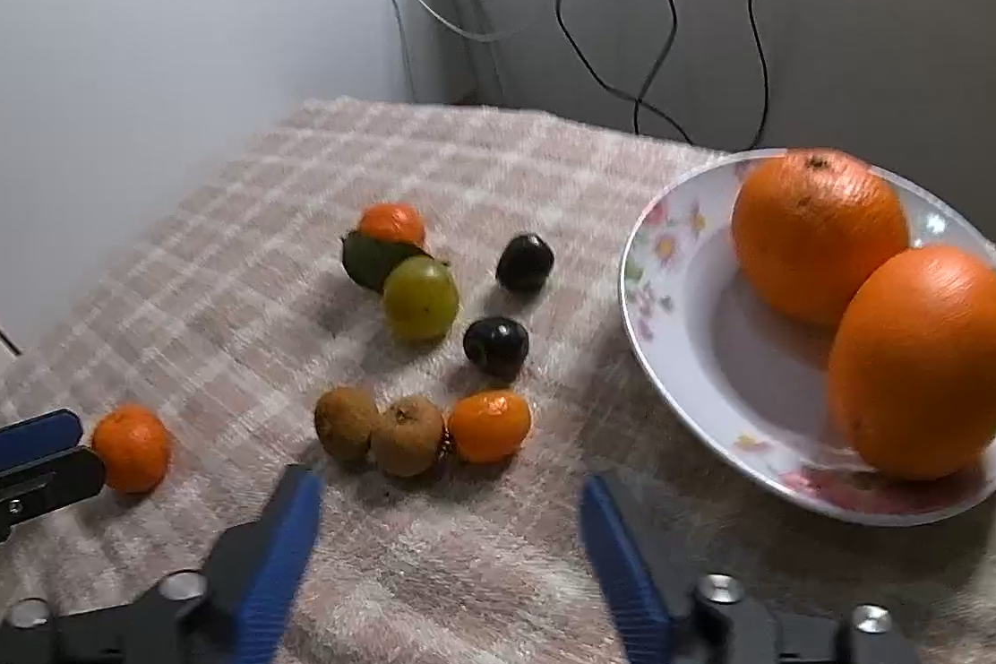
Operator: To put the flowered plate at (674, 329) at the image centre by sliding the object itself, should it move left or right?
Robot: left
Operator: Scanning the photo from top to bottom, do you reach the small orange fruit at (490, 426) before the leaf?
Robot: no
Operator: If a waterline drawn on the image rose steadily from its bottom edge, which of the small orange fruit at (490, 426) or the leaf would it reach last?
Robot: the leaf
